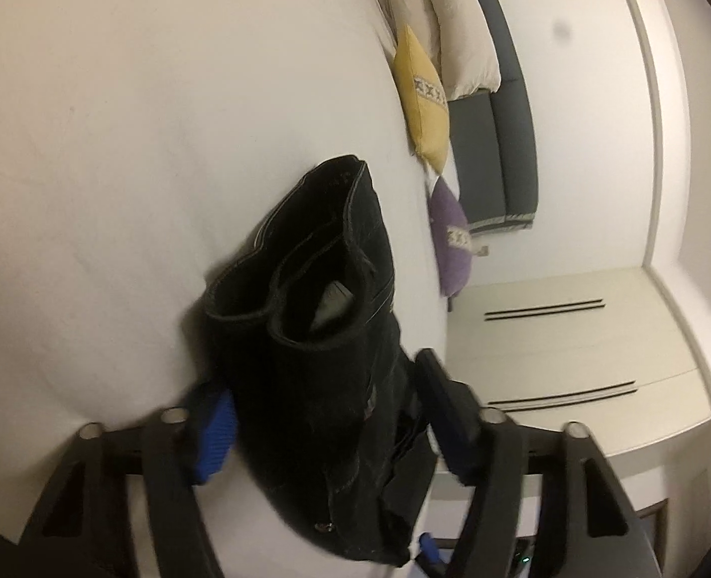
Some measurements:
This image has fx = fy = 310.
[INFO] the spot at (480, 182) depth from viewpoint: 175 cm
[INFO] the spot at (476, 315) depth from viewpoint: 233 cm
[INFO] the spot at (503, 317) depth from viewpoint: 225 cm
[INFO] the spot at (521, 307) depth from viewpoint: 225 cm
[INFO] the spot at (459, 143) depth from viewpoint: 162 cm
